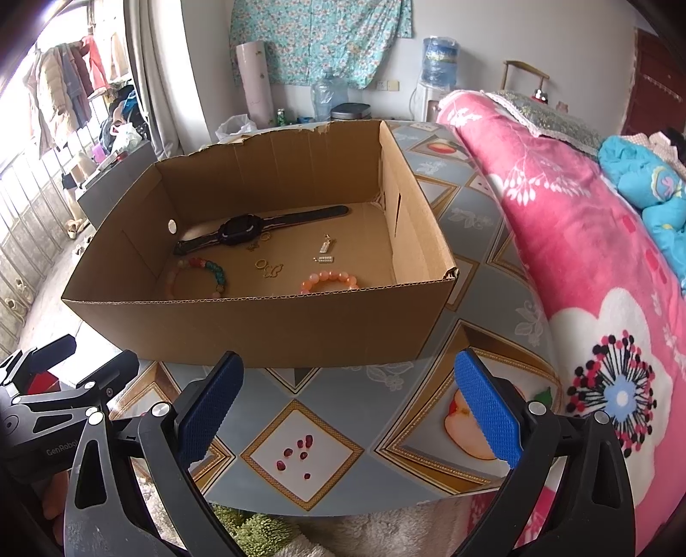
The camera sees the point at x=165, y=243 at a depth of 28.7cm.
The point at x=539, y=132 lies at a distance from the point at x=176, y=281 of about 80.3cm.
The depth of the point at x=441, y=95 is 139.1cm.
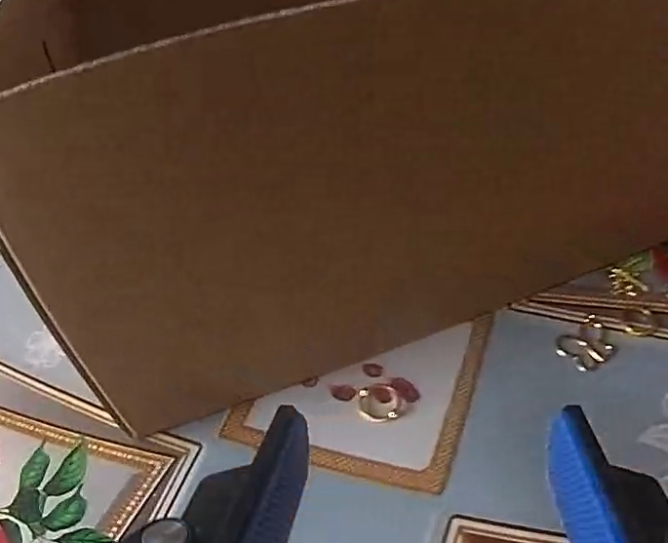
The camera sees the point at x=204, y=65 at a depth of 10.3cm.
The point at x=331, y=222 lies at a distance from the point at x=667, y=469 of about 11.6cm.
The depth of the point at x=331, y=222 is 14.1cm.
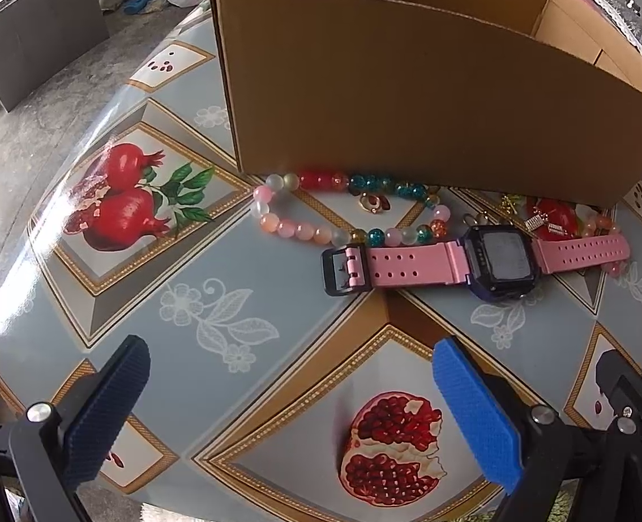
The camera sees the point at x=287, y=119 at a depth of 15.8cm.
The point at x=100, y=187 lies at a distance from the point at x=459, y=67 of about 21.3cm.
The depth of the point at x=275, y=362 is 15.4cm.
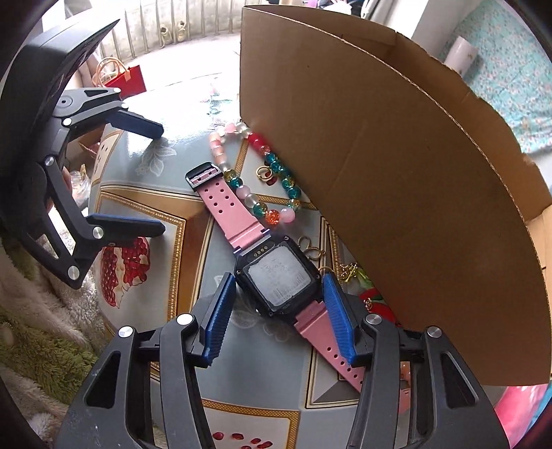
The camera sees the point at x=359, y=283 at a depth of 14.9cm.
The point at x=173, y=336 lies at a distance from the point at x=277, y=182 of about 13.9cm.
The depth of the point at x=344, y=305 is 9.4cm.
